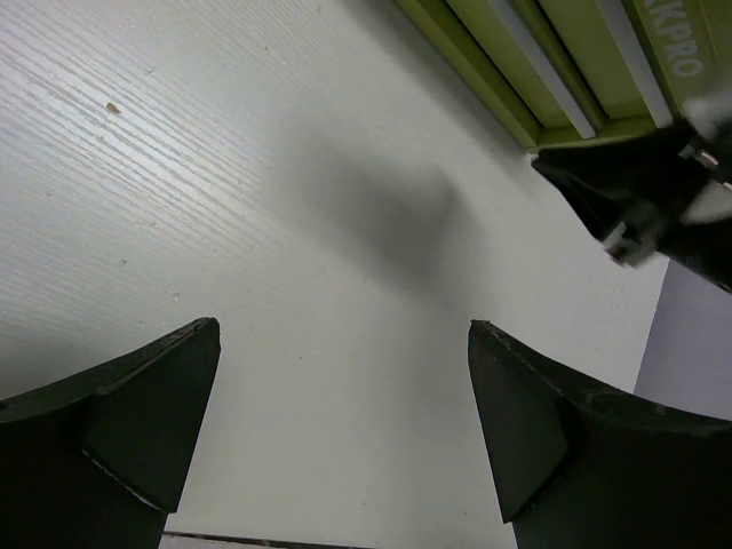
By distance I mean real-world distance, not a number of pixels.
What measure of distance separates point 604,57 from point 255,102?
26.2 cm

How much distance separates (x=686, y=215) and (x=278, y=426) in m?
0.282

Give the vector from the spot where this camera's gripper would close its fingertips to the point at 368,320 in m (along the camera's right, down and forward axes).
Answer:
(0.014, 0.017, 0.209)

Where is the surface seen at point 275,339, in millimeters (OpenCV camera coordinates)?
(-56, 41, 307)

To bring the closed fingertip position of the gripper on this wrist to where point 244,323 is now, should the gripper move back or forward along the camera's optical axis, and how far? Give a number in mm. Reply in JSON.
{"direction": "forward", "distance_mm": 142}

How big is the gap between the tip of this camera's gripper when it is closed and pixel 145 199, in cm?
15.9

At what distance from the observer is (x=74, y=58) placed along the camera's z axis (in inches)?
8.58

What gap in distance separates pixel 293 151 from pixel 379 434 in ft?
0.785

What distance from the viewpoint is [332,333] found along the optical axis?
33.7cm

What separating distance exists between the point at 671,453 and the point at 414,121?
1.140 feet

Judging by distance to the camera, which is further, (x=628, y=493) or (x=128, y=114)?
(x=128, y=114)

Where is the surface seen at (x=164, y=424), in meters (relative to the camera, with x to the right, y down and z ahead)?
(-0.047, 0.036, 0.110)

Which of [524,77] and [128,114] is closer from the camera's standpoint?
[128,114]

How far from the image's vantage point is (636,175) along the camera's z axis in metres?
0.242

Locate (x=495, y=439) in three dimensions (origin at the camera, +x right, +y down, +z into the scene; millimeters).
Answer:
(37, 43, 120)

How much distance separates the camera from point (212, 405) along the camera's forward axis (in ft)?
0.930

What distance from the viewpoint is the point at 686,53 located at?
290 millimetres

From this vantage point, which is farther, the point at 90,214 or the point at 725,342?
the point at 725,342

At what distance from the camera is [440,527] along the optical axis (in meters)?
0.452

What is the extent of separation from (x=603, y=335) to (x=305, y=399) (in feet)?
1.689

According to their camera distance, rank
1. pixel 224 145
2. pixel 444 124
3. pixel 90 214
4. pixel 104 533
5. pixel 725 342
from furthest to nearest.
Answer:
pixel 725 342 > pixel 444 124 > pixel 224 145 > pixel 90 214 > pixel 104 533

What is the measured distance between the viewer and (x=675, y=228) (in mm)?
245

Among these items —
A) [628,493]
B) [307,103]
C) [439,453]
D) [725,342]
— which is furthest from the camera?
[725,342]

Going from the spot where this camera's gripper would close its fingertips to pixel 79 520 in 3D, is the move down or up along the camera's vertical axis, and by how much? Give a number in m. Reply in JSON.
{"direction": "down", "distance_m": 0.026}

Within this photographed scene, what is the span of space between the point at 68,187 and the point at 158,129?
5.5cm

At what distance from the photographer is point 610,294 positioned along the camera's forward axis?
0.653m

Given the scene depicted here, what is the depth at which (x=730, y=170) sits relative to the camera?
203 mm
